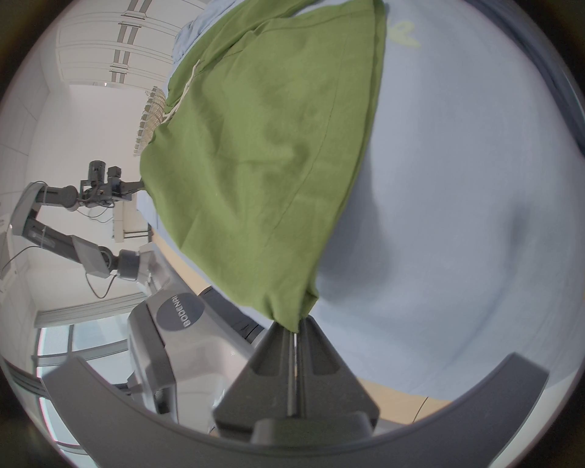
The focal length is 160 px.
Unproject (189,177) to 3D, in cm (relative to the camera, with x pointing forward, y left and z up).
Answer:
(16.2, 12.2, 6.8)

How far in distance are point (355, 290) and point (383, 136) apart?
0.303 feet

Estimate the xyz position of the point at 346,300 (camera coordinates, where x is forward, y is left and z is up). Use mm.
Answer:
(102, -38, -47)

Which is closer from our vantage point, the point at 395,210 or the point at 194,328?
the point at 395,210

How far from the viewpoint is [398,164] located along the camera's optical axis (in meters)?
0.07

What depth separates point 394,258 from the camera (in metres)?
0.08

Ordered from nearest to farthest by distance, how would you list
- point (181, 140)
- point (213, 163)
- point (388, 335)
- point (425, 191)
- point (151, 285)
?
point (425, 191), point (388, 335), point (213, 163), point (181, 140), point (151, 285)

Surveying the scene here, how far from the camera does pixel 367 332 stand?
98mm

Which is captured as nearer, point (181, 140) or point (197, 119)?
point (197, 119)

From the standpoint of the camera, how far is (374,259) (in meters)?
0.09

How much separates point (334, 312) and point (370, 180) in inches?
3.75

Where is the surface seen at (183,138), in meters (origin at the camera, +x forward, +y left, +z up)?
(0.169, 0.150, 0.132)

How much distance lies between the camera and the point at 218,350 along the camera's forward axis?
161 mm

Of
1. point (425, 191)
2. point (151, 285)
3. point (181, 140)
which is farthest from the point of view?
point (151, 285)

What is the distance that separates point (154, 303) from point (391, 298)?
33.8 cm

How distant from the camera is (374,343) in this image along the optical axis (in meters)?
0.10

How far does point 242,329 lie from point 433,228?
10.51 inches

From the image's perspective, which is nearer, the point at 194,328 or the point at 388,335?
the point at 388,335

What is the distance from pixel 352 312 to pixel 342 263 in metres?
0.04

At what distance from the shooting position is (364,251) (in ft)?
0.29

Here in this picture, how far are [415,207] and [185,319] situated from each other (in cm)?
28.5

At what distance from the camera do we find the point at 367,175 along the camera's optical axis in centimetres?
7.5

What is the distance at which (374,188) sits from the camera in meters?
0.07
